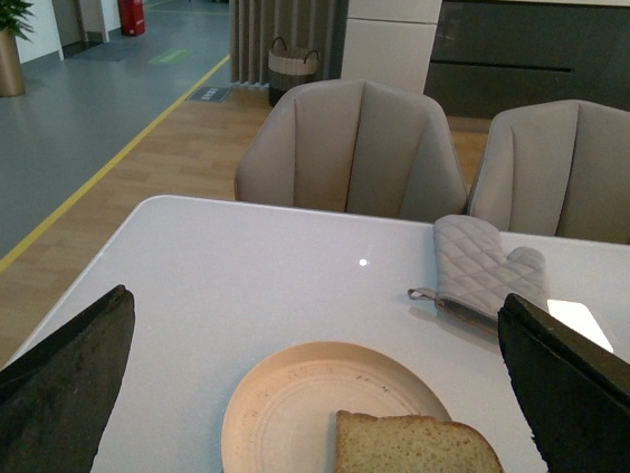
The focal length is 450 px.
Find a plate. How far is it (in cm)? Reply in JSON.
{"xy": [285, 407], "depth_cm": 46.5}
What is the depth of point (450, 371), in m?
0.511
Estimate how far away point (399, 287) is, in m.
0.641
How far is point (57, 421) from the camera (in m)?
0.072
